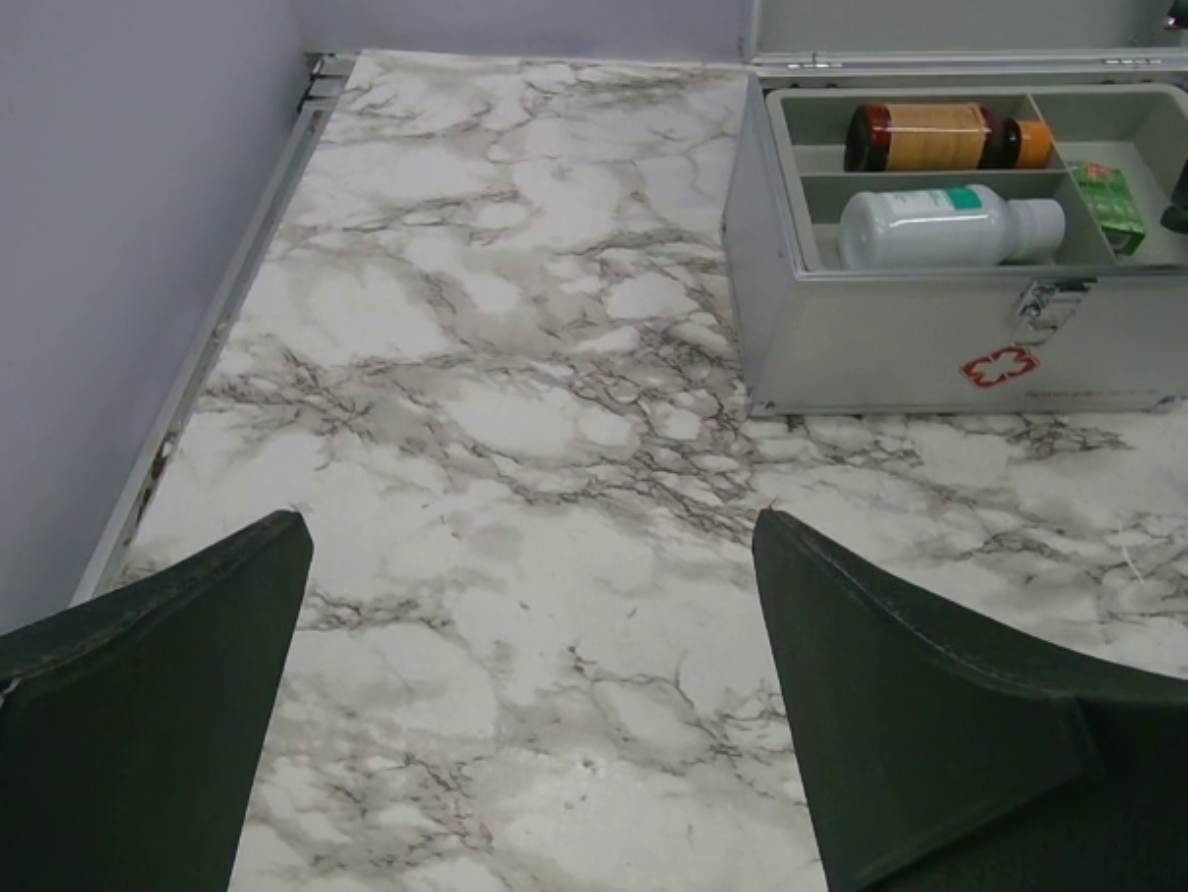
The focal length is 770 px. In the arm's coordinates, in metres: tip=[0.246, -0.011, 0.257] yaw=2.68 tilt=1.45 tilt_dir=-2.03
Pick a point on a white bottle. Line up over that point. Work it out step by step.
White bottle: pixel (945, 230)
Going straight down, the gripper lands at: (561, 761)
Gap right in the image ≈ 0.185 m
Gap up in the image ≈ 0.212 m
Image right, in the arm's axes = (cos(yaw), sin(yaw)) = (cos(2.68), sin(2.68)) = (-0.895, 0.445)
Image up, in the arm's axes = (-sin(yaw), cos(yaw)) = (-0.445, -0.895)
Move = gap right * image right + gap up * image up = 0.185 * (-0.895, 0.445) + 0.212 * (-0.445, -0.895) = (-0.260, -0.107) m
New position = tip + move = (0.246, -0.011) + (-0.260, -0.107) = (-0.014, -0.118) m
Distance to move = sqrt((-0.260)^2 + (-0.107)^2) = 0.281 m
Lined up before the move (within 0.02 m)? 0.281 >= 0.02, so no
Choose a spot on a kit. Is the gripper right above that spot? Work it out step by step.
Kit: pixel (874, 340)
Going straight down, the gripper lands at: (561, 761)
Gap right in the image ≈ 0.160 m
Gap up in the image ≈ 0.183 m
Image right, in the arm's axes = (cos(yaw), sin(yaw)) = (cos(2.68), sin(2.68)) = (-0.895, 0.445)
Image up, in the arm's axes = (-sin(yaw), cos(yaw)) = (-0.445, -0.895)
Move = gap right * image right + gap up * image up = 0.160 * (-0.895, 0.445) + 0.183 * (-0.445, -0.895) = (-0.225, -0.093) m
New position = tip + move = (0.246, -0.011) + (-0.225, -0.093) = (0.021, -0.104) m
Distance to move = sqrt((-0.225)^2 + (-0.093)^2) = 0.243 m
Lined up (within 0.02 m)? 0.243 >= 0.02, so no
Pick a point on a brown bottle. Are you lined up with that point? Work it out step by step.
Brown bottle: pixel (933, 136)
Going straight down, the gripper lands at: (561, 761)
Gap right in the image ≈ 0.197 m
Gap up in the image ≈ 0.280 m
Image right, in the arm's axes = (cos(yaw), sin(yaw)) = (cos(2.68), sin(2.68)) = (-0.895, 0.445)
Image up, in the arm's axes = (-sin(yaw), cos(yaw)) = (-0.445, -0.895)
Move = gap right * image right + gap up * image up = 0.197 * (-0.895, 0.445) + 0.280 * (-0.445, -0.895) = (-0.301, -0.163) m
New position = tip + move = (0.246, -0.011) + (-0.301, -0.163) = (-0.055, -0.174) m
Distance to move = sqrt((-0.301)^2 + (-0.163)^2) = 0.342 m
Lined up (within 0.02 m)? 0.342 >= 0.02, so no
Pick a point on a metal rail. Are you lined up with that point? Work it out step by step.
Metal rail: pixel (207, 340)
Going straight down, the gripper lands at: (561, 761)
Gap right in the image ≈ -0.236 m
Gap up in the image ≈ 0.261 m
Image right, in the arm's axes = (cos(yaw), sin(yaw)) = (cos(2.68), sin(2.68)) = (-0.895, 0.445)
Image up, in the arm's axes = (-sin(yaw), cos(yaw)) = (-0.445, -0.895)
Move = gap right * image right + gap up * image up = -0.236 * (-0.895, 0.445) + 0.261 * (-0.445, -0.895) = (0.095, -0.339) m
New position = tip + move = (0.246, -0.011) + (0.095, -0.339) = (0.341, -0.350) m
Distance to move = sqrt(0.095^2 + (-0.339)^2) = 0.352 m
Lined up (within 0.02 m)? 0.352 >= 0.02, so no
